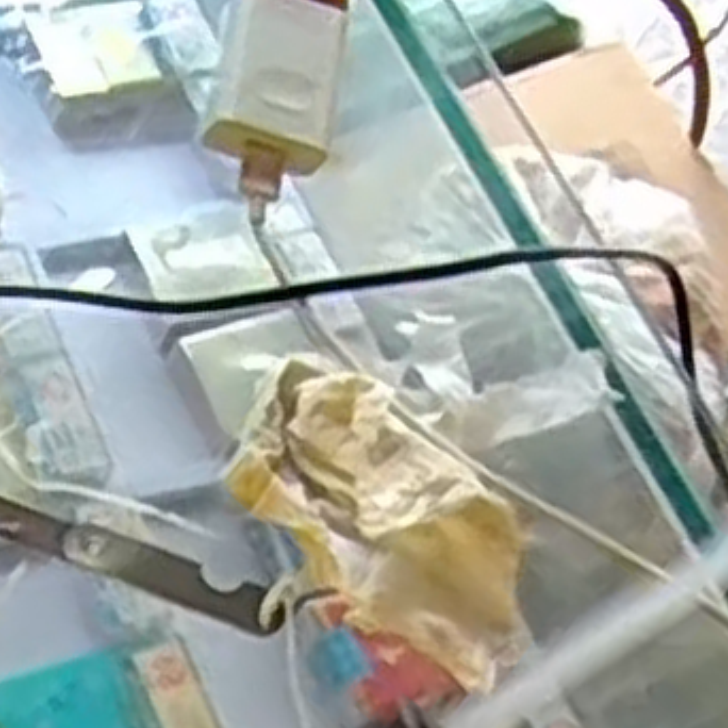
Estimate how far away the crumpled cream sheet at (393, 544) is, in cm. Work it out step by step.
Endpoints: (250, 411), (515, 657)
Real span: about 10.5 cm
Span in pixels = sqrt((515 - 250)^2 + (657 - 411)^2) = 362 px
Focal length: about 1550 px
Distance from the camera = focal length * real span / span in pixels = 1550 * 10.5 / 362 = 45.0 cm
